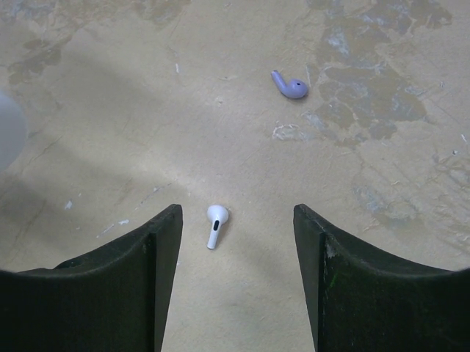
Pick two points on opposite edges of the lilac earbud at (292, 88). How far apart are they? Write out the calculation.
Real span ≈ 3.0 cm
Edge pixels: (273, 80), (306, 94)
Apparent span = √((306 - 273)² + (94 - 80)²) = 36 px
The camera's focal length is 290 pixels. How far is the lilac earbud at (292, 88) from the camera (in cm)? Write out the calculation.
Depth = focal length · real span / apparent span = 290 · 3.0 / 36 = 24.2 cm
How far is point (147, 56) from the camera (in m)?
0.262
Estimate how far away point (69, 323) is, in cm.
5.7
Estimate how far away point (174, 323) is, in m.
0.213
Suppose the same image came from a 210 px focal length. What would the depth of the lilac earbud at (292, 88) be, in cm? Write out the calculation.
Depth = focal length · real span / apparent span = 210 · 3.0 / 36 = 17.5 cm
